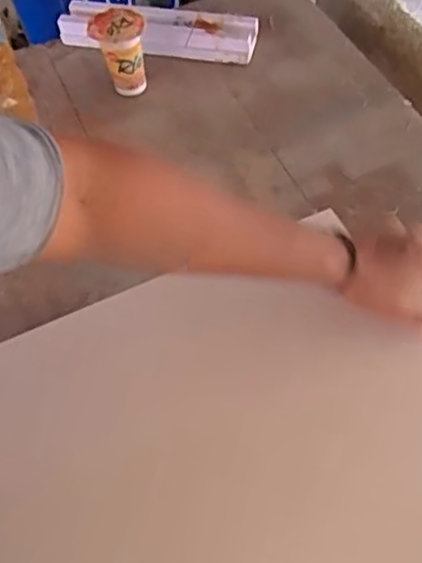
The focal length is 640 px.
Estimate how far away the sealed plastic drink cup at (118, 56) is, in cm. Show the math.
Edge pixels: (106, 7), (145, 91)
Actual span ≈ 12.0 cm
Span in the image = √((145 - 106)² + (91 - 7)²) = 93 px
Depth = focal length · actual span / span in the image = 640 · 12.0 / 93 = 82.6 cm
